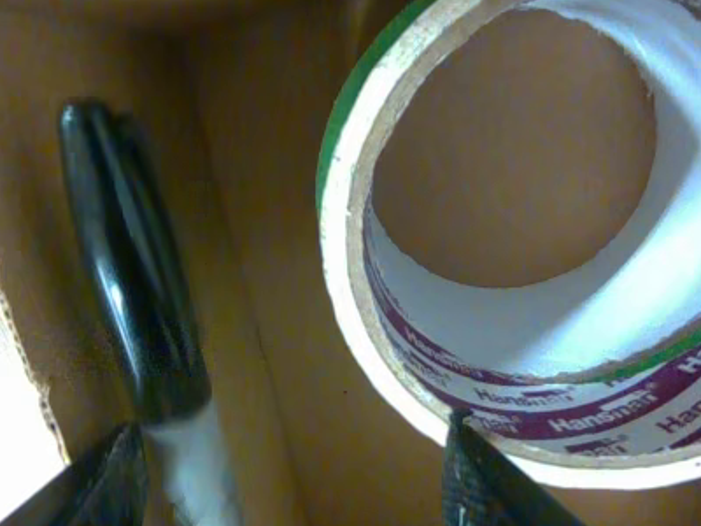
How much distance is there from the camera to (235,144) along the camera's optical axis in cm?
16.3

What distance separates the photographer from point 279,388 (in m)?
0.189

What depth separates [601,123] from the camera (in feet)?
0.512

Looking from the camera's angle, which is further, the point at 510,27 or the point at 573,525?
the point at 510,27

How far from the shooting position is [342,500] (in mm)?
202

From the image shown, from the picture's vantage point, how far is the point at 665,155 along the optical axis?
154 millimetres

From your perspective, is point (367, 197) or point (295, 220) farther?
point (295, 220)

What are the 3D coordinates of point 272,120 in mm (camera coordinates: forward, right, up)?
(160, -22, 41)

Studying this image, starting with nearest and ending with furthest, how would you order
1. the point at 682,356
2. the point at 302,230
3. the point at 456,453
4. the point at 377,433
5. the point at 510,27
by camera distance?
the point at 456,453 → the point at 682,356 → the point at 510,27 → the point at 302,230 → the point at 377,433

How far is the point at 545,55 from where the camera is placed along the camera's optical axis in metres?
0.151

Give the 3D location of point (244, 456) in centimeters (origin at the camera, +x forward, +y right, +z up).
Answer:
(15.5, -2.9, -5.3)

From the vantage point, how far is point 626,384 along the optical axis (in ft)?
0.391

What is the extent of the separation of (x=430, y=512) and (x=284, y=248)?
0.346ft

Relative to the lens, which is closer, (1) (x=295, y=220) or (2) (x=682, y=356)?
(2) (x=682, y=356)

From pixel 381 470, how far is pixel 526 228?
0.095 metres

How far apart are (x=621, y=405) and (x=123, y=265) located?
9.6cm

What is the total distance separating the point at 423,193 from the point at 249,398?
7.8cm

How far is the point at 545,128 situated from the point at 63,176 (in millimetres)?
123

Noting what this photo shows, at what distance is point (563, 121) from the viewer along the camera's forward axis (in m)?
0.157

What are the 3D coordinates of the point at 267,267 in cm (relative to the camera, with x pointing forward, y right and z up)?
(17.5, -2.6, -0.1)

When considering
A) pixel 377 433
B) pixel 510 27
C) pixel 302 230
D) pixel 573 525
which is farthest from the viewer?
pixel 377 433

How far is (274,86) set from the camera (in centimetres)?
15.7

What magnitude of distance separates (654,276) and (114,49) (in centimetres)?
13.3
